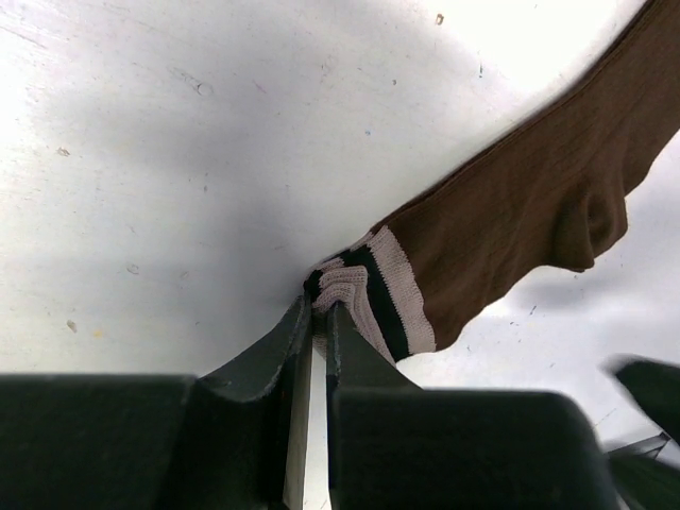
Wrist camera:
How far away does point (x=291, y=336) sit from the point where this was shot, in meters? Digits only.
0.104
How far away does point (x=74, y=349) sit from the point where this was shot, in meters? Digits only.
0.122
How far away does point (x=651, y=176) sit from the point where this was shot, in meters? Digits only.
0.227
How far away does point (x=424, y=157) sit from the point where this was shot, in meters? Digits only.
0.149
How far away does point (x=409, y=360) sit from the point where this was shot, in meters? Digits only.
0.204
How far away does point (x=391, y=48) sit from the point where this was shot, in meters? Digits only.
0.124
